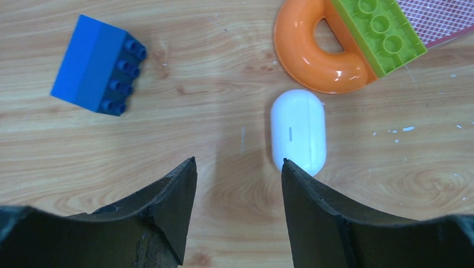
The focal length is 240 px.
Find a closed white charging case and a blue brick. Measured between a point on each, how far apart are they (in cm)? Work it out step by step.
Closed white charging case: pixel (298, 132), depth ≈ 17.2 cm
Blue brick: pixel (98, 64), depth ≈ 17.4 cm
Difference across the image ≈ 15.2 cm
Depth difference = 17.4 − 17.2 = 0.2 cm
Total distance = √(difference across the image² + depth difference²) = √(15.2² + 0.2²) = 15.2 cm
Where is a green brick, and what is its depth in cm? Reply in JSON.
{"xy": [377, 33], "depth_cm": 16.1}
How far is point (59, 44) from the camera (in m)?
0.209
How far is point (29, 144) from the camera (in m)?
0.209
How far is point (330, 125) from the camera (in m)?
0.193
